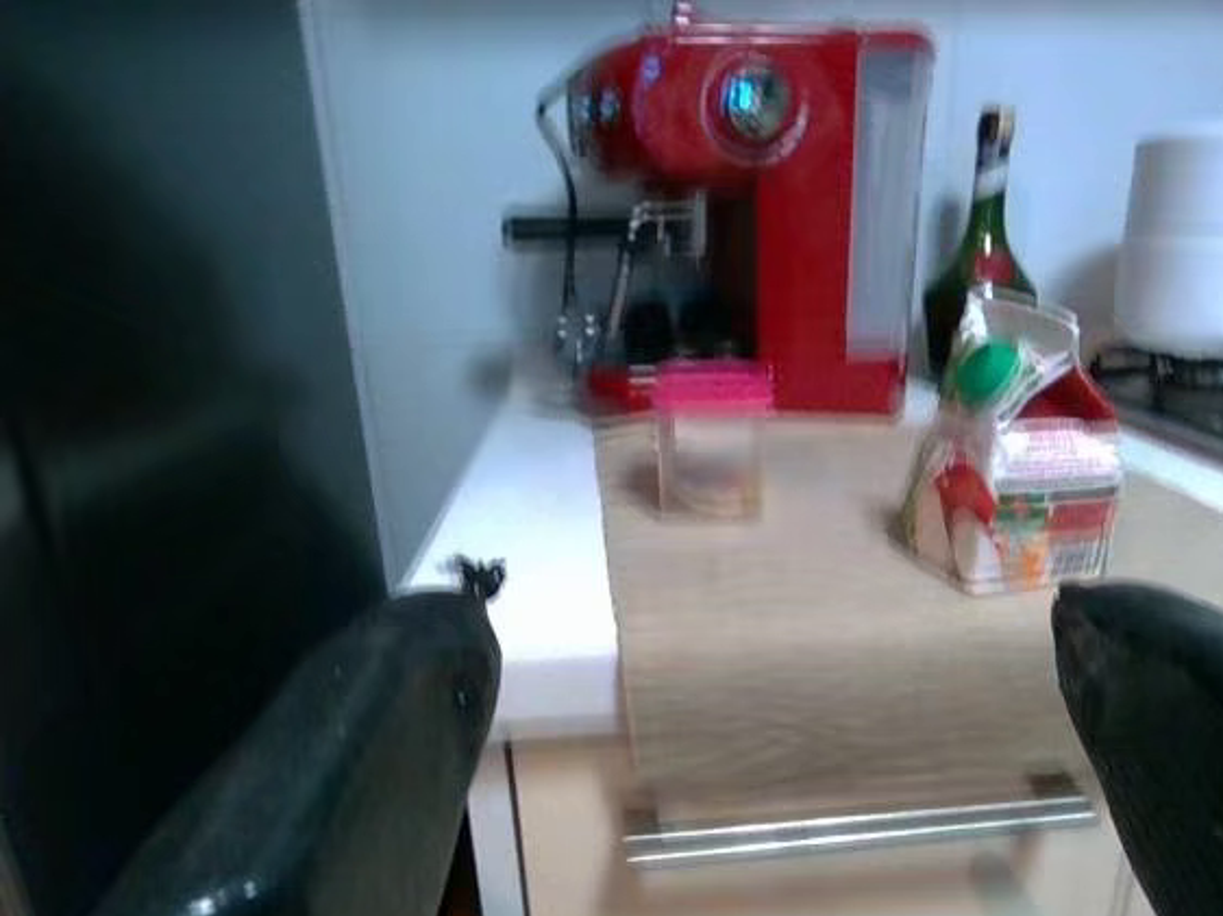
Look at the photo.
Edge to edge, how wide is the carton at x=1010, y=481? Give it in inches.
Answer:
Approximately 3 inches.
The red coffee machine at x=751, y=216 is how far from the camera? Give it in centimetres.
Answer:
Approximately 64 centimetres.
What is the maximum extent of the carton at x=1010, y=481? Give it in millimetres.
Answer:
Approximately 123 millimetres.
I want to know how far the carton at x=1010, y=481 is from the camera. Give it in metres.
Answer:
Approximately 0.35 metres.
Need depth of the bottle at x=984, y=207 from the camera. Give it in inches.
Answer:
Approximately 30 inches.
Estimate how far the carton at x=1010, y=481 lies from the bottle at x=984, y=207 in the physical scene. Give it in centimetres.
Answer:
Approximately 50 centimetres.
